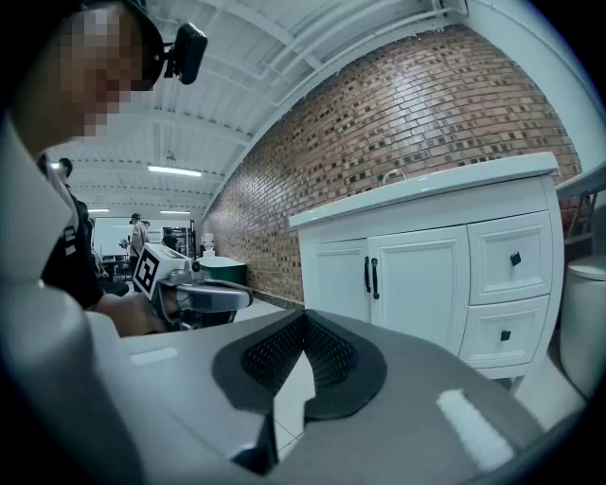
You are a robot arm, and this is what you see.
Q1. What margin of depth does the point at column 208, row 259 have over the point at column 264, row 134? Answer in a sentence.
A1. It's 0.59 m farther away.

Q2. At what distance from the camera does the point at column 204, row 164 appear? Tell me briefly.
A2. Around 2.85 m.

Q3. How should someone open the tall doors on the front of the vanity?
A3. Grip one of the dark vertical handles and pull it gently outward.

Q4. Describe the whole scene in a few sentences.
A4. A gripper with dark, textured jaws points toward a white cabinet with doors and drawers, set against a brick wall. A person wearing a head-mounted device is close by on the left, next to another device with a black-and-white square marker. Farther back, more people stand in a large room with a white ceiling and bright strip lights.

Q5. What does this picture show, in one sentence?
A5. It shows a wide-angle view from a gripper facing a white cabinet by a brick wall, with a person at the left and others in the background.

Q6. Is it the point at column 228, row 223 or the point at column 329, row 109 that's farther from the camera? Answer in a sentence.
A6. The point at column 228, row 223 is the more distant one.

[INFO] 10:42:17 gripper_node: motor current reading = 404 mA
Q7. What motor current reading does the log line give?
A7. The log line gives a motor current of 404 mA.

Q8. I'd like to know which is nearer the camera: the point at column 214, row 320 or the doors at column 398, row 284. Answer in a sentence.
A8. It's the point at column 214, row 320.

